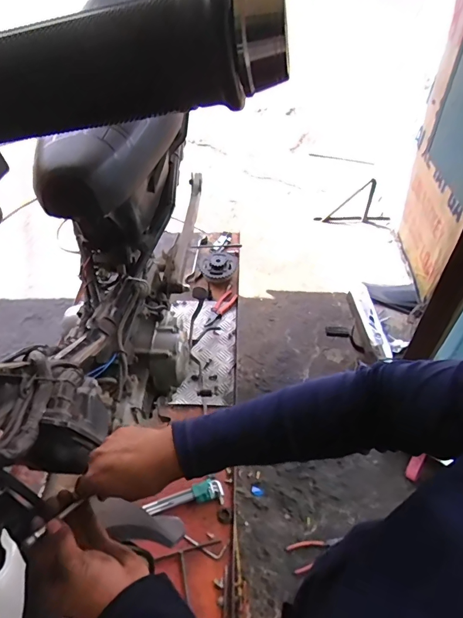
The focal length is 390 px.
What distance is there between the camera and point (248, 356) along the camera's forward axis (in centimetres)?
176.2

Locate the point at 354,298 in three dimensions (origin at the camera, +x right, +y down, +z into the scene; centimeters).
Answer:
(55.0, -4.9, 178.0)

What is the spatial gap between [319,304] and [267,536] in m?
1.06

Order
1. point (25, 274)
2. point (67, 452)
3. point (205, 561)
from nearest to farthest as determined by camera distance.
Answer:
point (67, 452) → point (205, 561) → point (25, 274)

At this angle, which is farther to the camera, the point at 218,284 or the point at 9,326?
the point at 9,326

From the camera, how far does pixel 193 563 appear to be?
2.977 ft

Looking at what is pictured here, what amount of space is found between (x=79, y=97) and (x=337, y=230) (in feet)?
7.66

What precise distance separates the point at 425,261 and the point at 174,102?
1592mm

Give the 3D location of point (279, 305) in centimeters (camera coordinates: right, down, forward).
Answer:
(23.7, -1.9, 193.7)

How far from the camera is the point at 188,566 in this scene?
0.90 meters

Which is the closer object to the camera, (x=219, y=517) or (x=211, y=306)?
(x=219, y=517)

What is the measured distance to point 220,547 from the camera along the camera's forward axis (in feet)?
3.04

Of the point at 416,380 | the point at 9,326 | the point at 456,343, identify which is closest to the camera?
the point at 416,380

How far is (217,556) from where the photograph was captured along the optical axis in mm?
918

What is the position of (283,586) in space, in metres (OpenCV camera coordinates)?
(0.160, 0.855, 1.229)

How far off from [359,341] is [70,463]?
147.8 centimetres

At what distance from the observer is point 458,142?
100.4 centimetres

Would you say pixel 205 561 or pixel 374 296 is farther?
pixel 374 296

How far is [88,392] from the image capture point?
54.6 centimetres

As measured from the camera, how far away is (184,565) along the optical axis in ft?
2.95

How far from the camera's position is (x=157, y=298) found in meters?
1.00

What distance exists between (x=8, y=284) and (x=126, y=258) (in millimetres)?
1628

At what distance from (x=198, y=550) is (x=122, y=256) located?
2.288 ft
